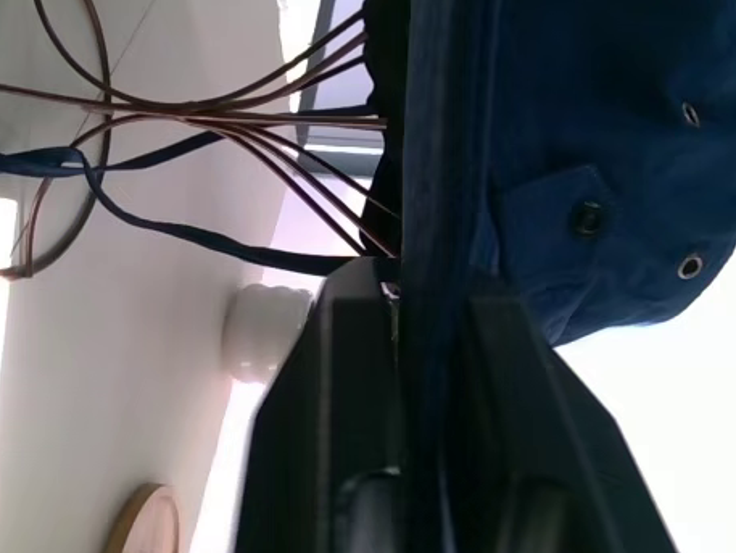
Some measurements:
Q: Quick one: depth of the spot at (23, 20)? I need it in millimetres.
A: About 294 mm from the camera.
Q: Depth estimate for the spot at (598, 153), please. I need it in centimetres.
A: 15.2 cm from the camera.
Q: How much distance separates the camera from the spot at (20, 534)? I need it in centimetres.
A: That's 33.1 cm.
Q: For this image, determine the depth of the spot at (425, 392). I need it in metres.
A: Roughly 0.072 m from the viewpoint.
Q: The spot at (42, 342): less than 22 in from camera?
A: yes
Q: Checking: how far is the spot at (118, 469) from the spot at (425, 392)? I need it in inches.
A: Around 17.4 in, point to point.
